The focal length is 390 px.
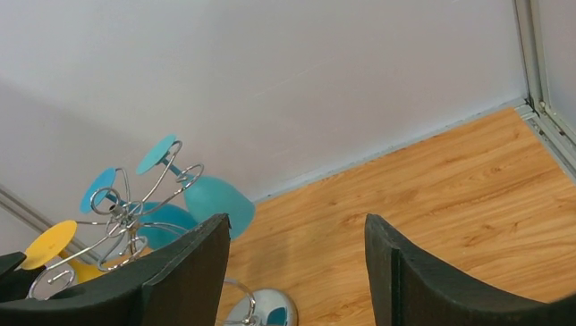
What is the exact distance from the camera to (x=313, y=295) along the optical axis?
25.72 inches

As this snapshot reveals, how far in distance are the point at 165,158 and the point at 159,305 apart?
465 millimetres

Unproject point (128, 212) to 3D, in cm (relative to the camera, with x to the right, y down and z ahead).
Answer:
(-19.6, 6.1, 48.4)

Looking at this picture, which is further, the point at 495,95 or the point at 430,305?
the point at 495,95

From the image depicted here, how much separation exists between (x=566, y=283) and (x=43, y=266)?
65.2 cm

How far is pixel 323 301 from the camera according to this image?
0.633m

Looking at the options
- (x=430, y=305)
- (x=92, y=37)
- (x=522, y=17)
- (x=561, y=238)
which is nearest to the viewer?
(x=430, y=305)

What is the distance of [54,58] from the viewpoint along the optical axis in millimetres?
763

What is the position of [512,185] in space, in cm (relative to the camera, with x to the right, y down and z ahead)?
(36.9, 3.7, 60.7)

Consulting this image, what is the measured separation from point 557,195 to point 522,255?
11.9 cm

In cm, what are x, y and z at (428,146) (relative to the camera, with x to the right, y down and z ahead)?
(28.9, -3.3, 77.1)

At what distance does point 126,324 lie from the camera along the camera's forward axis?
0.069m

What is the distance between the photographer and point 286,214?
845 mm

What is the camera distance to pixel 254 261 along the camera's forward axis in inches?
31.12

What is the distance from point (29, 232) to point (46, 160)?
0.226 metres

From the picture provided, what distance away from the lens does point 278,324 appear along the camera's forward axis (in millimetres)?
622

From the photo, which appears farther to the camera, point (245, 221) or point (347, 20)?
point (347, 20)

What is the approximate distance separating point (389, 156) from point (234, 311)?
437mm

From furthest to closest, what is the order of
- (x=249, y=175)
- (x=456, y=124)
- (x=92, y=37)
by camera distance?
1. (x=249, y=175)
2. (x=456, y=124)
3. (x=92, y=37)

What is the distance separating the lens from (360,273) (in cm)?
63.6

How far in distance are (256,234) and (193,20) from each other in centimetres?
44.8

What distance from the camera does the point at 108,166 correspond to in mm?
919

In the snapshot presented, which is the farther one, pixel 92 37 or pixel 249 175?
pixel 249 175
